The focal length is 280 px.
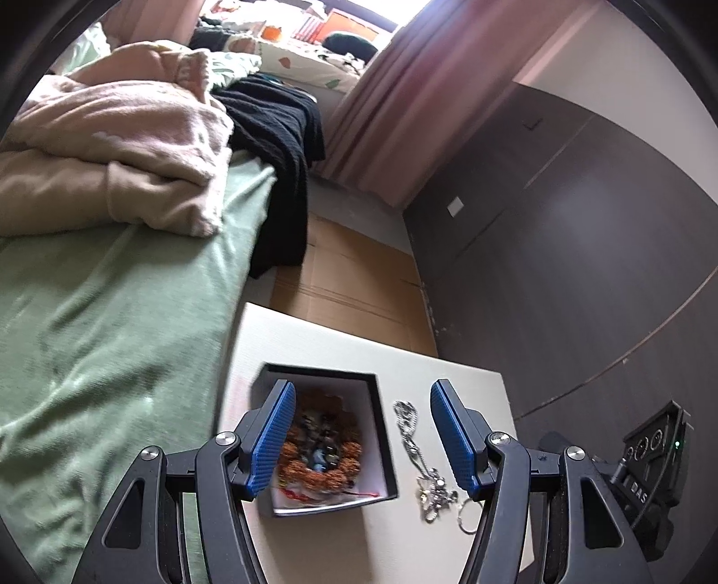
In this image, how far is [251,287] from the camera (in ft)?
2.715

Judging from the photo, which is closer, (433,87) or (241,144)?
(241,144)

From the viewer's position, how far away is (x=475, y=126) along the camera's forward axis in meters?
1.162

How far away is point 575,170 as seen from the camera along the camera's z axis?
660 millimetres

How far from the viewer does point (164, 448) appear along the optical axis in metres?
0.160

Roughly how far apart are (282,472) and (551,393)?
2.463 ft

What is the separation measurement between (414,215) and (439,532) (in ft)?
5.194

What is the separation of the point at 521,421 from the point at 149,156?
3.286 ft

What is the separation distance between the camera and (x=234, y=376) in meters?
0.230

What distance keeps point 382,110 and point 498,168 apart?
0.632m

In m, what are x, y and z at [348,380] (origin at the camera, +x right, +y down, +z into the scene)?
(-0.012, 0.061, 0.240)

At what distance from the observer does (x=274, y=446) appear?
8.7 centimetres

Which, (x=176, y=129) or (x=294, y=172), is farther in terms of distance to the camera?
(x=294, y=172)

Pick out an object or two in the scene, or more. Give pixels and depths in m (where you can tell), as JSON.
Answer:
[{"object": "thin silver ring", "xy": [469, 517]}, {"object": "green sheet", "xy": [90, 315]}, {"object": "brown bead bracelet", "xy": [321, 454]}, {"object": "black garment", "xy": [278, 135], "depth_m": 0.480}, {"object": "pink blanket", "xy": [112, 148]}, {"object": "silver chain necklace", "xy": [415, 449]}]

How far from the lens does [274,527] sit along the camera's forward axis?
16.7cm

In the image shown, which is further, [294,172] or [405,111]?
[405,111]

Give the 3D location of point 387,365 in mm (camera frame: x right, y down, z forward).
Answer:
(32, 65, 339)

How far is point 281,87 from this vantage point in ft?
2.574
